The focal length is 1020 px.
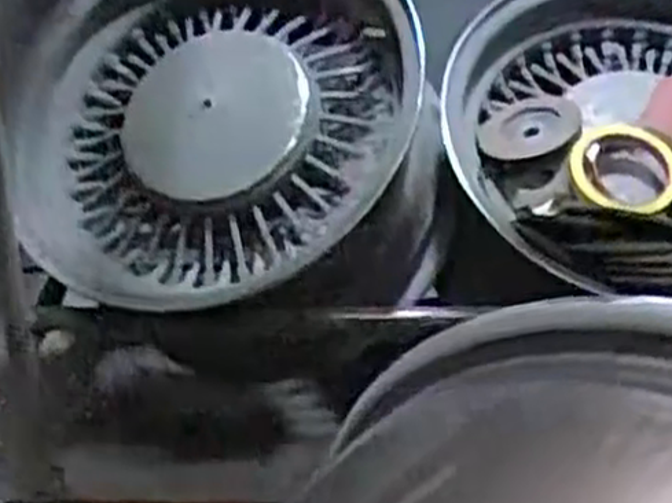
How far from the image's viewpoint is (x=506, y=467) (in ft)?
1.05

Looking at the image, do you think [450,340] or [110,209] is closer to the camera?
[450,340]

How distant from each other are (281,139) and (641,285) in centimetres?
32.3

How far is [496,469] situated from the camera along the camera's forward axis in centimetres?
32.2

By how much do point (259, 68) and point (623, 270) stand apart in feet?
1.13

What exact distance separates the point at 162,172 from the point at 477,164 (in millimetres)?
278

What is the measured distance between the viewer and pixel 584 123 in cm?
90.7

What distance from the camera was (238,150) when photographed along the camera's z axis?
89.1cm

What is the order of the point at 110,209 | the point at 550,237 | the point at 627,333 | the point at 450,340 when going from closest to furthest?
the point at 627,333 → the point at 450,340 → the point at 550,237 → the point at 110,209

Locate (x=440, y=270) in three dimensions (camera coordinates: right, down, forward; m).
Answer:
(0.094, 0.017, 0.914)

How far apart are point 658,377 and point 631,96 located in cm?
65.3

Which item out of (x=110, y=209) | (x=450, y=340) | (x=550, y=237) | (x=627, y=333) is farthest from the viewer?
(x=110, y=209)

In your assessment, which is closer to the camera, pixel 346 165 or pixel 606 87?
pixel 346 165

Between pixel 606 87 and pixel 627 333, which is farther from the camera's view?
pixel 606 87

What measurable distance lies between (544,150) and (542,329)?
0.54 metres

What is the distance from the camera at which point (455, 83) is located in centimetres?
91.1

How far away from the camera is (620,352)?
345 millimetres

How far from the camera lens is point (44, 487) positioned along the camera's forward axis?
0.91m

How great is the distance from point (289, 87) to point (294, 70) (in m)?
0.02

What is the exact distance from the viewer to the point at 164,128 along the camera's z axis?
34.77 inches

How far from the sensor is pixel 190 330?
2.887 ft

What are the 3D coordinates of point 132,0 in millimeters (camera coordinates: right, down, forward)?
(-184, -227, 929)

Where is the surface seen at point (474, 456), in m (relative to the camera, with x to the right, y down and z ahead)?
(0.045, 0.067, 0.331)
